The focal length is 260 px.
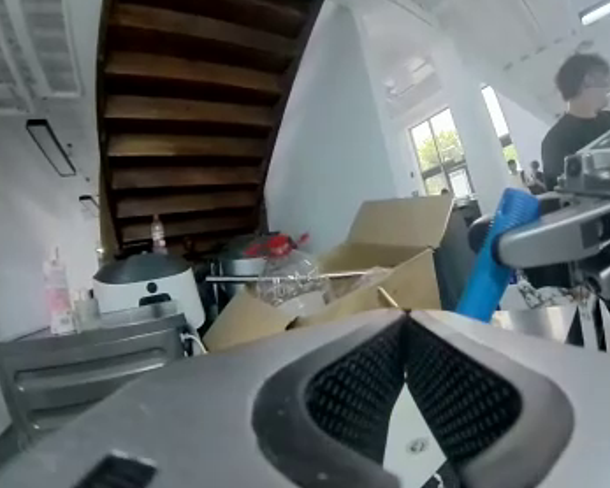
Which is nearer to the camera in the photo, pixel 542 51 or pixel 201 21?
pixel 201 21

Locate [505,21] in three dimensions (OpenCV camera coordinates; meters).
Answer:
(1.722, -2.050, 1.401)

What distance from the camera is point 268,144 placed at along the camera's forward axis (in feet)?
7.057

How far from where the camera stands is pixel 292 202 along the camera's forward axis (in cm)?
221.5

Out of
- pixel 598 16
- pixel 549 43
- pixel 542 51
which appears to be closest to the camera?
pixel 598 16

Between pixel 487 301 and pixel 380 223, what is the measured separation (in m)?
1.140

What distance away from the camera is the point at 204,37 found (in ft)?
4.372

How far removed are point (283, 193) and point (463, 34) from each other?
7.443 feet

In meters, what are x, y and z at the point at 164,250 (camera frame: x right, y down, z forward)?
(-0.804, 0.056, 1.572)

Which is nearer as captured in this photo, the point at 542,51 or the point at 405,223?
the point at 405,223

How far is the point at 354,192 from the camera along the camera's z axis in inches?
60.54

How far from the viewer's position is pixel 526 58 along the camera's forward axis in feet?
6.187

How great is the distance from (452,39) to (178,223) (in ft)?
9.295

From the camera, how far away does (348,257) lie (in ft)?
4.350

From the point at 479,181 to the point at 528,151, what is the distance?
4.694 m

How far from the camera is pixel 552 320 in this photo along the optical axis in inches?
21.73

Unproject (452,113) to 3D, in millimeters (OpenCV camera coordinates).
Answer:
(1088, -993, 1629)

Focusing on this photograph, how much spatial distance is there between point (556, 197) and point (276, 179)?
2.337m

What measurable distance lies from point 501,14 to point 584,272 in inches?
108.05

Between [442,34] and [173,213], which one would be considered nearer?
[442,34]

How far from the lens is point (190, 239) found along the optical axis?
248.6 cm

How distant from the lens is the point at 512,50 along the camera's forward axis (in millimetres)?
1779

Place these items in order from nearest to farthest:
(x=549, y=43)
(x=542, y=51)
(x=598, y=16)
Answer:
1. (x=598, y=16)
2. (x=549, y=43)
3. (x=542, y=51)
